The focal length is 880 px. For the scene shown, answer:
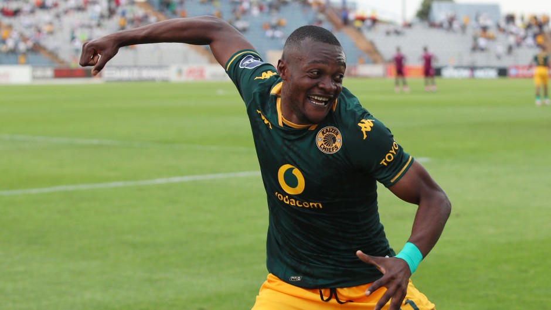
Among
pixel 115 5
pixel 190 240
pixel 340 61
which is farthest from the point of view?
pixel 115 5

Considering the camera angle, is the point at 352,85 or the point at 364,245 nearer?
the point at 364,245

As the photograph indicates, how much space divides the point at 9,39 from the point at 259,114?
179 ft

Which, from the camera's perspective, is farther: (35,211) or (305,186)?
(35,211)

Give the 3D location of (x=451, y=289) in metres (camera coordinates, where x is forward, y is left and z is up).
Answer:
(6.38, -1.28, -0.98)

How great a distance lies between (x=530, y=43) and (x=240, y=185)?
67.0m

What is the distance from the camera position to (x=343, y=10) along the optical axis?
231ft

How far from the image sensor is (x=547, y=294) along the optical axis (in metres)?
6.22

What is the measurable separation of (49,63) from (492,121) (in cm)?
4054

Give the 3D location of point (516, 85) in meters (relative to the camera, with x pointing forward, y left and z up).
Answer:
(48.25, -13.25, 3.84)

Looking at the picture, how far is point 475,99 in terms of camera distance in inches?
1266

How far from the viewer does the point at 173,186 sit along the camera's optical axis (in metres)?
11.4

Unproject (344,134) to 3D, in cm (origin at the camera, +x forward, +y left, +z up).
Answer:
(377, -30, 9)

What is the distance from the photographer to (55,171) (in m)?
13.1

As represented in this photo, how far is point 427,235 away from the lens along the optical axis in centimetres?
365

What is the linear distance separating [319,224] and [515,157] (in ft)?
35.6

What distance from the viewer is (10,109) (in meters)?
27.9

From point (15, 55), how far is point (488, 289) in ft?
172

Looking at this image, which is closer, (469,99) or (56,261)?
(56,261)

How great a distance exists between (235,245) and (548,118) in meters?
16.9

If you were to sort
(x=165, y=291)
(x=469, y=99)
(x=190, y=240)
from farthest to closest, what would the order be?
(x=469, y=99) → (x=190, y=240) → (x=165, y=291)

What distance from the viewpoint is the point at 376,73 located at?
215 feet

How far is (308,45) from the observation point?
384 centimetres
